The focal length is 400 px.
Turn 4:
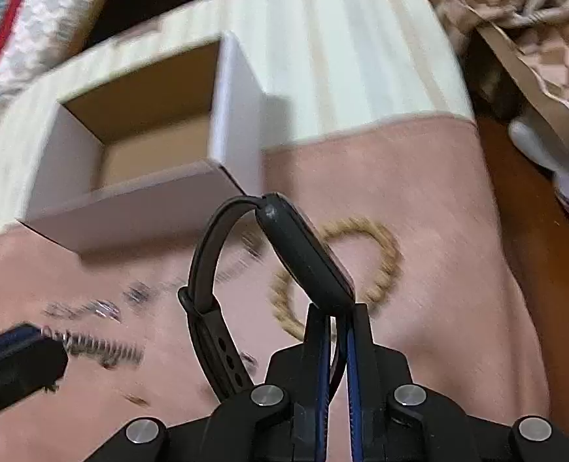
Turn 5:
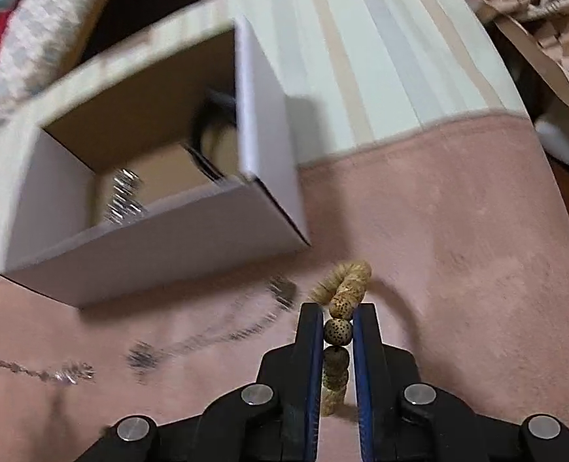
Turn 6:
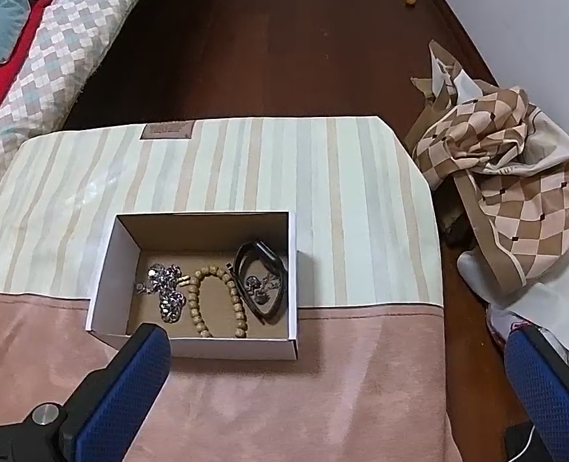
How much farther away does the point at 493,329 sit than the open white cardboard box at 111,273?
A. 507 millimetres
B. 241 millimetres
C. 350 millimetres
C
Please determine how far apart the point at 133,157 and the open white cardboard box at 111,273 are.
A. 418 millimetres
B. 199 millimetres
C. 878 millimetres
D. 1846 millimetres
B
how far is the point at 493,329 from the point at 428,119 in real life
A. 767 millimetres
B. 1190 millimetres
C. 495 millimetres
C
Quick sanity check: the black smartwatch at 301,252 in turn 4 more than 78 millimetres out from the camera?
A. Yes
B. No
A
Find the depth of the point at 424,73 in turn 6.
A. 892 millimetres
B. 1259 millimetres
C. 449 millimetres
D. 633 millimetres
B
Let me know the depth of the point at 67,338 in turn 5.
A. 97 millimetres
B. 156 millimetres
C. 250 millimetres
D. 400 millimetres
C
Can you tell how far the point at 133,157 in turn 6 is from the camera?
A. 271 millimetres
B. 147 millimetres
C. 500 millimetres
C
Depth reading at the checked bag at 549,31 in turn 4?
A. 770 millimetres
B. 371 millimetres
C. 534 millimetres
C
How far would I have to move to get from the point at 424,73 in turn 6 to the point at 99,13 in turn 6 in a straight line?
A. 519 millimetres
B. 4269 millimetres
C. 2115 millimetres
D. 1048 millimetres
D
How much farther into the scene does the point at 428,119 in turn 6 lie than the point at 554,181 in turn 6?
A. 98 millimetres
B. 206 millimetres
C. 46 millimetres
B
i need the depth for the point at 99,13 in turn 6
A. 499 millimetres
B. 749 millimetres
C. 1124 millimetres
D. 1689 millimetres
B
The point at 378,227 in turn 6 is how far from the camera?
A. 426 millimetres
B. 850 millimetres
A
